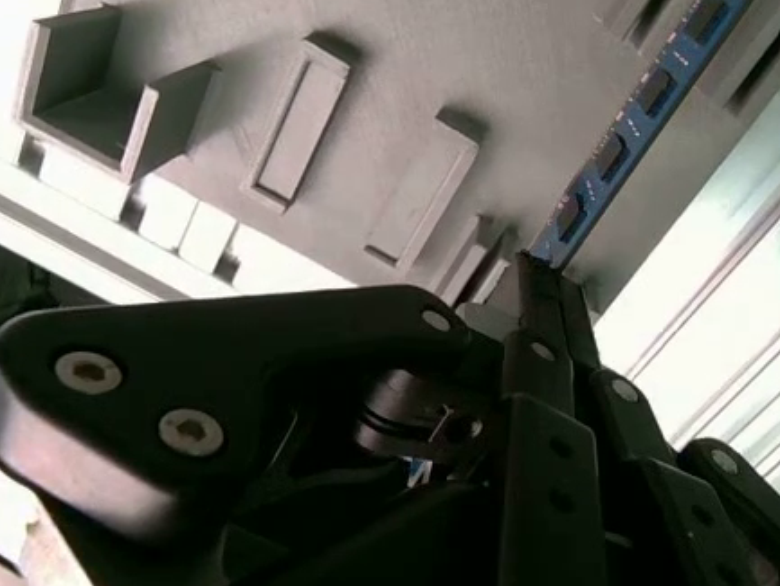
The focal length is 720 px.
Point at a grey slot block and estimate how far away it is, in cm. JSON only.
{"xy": [303, 116], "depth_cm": 23.3}
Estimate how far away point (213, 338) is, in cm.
8.5
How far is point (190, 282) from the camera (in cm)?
28.8
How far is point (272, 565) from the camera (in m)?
0.069
